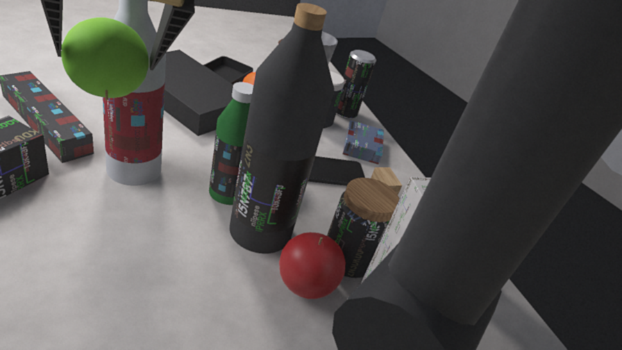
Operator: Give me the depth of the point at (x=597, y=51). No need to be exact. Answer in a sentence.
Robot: The depth of the point at (x=597, y=51) is 17cm.
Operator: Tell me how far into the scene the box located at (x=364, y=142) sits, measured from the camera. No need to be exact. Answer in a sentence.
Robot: From where the picture was taken, the box located at (x=364, y=142) is about 82cm away.
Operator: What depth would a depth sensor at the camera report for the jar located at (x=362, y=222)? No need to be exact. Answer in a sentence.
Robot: The distance between the lens and the jar located at (x=362, y=222) is 53cm.
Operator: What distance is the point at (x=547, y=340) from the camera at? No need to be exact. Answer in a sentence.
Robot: Along the camera's viewing axis, the point at (x=547, y=340) is 59cm out.
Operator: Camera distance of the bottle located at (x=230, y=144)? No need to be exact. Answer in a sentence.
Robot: The bottle located at (x=230, y=144) lies at roughly 59cm from the camera.
